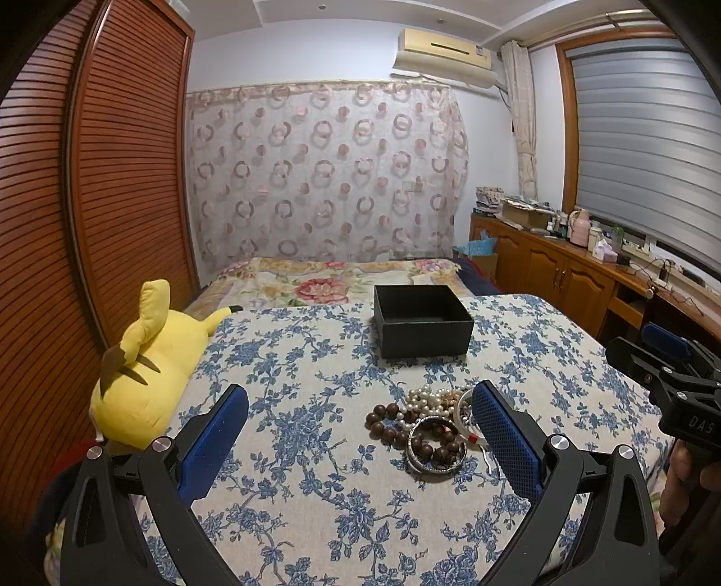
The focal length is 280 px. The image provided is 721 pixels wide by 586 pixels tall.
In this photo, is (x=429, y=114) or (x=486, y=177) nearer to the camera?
(x=429, y=114)

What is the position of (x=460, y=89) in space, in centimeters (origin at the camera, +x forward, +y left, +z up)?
(174.3, -87.0, 188.8)

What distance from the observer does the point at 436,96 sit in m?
1.754

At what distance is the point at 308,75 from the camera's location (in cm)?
159.2

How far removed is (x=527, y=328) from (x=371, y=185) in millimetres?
1917

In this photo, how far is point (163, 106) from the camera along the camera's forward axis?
71.0cm

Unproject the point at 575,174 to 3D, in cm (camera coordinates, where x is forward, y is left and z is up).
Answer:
(142.1, -160.0, 98.3)

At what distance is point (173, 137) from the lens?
0.871 m

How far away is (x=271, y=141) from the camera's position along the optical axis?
5.867ft

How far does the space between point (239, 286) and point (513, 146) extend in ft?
8.379

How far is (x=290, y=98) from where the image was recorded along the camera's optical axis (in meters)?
1.655

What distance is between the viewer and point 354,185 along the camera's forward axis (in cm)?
204.5

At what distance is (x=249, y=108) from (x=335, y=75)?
2.389 feet

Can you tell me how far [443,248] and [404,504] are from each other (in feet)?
7.713

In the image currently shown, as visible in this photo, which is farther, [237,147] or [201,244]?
[201,244]

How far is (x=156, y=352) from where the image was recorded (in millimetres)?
505

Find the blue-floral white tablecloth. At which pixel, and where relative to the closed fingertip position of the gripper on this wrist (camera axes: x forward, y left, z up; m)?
[289, 383], offset (0.201, 0.089, -0.062)

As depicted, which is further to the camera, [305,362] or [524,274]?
[524,274]
